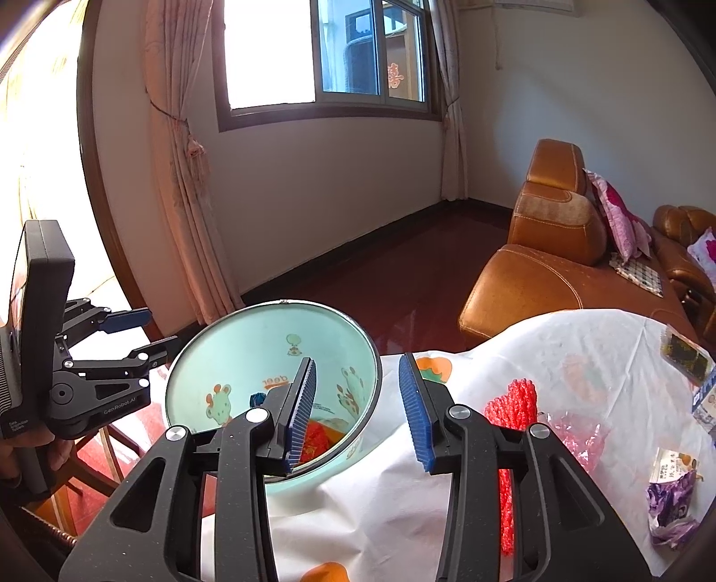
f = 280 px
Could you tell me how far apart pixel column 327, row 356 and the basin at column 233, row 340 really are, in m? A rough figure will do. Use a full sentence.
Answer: The real-world distance between pixel column 327, row 356 and the basin at column 233, row 340 is approximately 0.12 meters.
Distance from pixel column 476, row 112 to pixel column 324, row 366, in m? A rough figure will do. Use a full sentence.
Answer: Measured point to point, pixel column 324, row 366 and pixel column 476, row 112 are 2.61 meters apart.
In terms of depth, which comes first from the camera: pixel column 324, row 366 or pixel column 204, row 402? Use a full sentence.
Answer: Checking pixel column 324, row 366 against pixel column 204, row 402, the one with less depth is pixel column 204, row 402.
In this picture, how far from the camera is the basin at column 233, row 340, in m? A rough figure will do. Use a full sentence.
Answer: The basin at column 233, row 340 is at a depth of 0.32 meters.
